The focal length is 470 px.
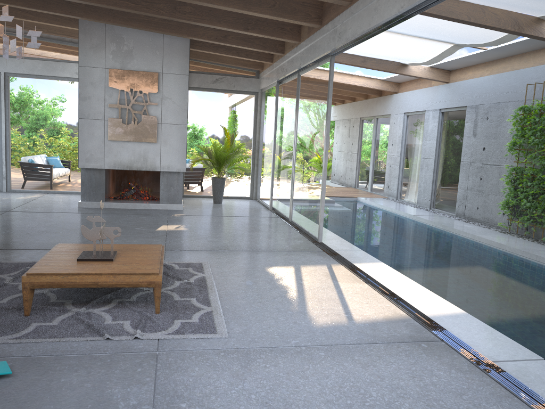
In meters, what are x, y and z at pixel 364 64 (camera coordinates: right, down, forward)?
(2.10, -3.21, 10.79)

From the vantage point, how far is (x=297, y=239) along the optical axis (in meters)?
7.28

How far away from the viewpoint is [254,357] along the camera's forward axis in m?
3.20

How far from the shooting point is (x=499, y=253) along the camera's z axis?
7339 mm

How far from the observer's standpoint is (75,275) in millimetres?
3712

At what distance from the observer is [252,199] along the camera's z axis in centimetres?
1192

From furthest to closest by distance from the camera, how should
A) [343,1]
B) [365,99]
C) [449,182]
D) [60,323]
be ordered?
[365,99] > [449,182] > [343,1] > [60,323]

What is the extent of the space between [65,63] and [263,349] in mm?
9673

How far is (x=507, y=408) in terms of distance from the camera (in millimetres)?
2738

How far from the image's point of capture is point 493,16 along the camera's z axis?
6745 millimetres

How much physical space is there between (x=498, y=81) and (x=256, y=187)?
233 inches

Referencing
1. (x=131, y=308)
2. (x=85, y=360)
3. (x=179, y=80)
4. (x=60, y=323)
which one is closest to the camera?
(x=85, y=360)

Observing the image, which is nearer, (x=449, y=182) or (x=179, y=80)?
(x=179, y=80)

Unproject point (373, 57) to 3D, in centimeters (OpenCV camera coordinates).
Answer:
(225, -327, 1048)

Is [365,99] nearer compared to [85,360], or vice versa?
[85,360]

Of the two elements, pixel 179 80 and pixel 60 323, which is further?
pixel 179 80

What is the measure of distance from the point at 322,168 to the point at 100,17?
4.79 metres

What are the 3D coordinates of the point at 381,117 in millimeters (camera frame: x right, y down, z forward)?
(3420, -2721, 14758)

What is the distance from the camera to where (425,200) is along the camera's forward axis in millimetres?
12024

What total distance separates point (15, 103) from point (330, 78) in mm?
7711

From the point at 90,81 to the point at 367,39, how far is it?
568 centimetres

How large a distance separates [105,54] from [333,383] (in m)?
8.01

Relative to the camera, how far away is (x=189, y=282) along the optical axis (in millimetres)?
4728
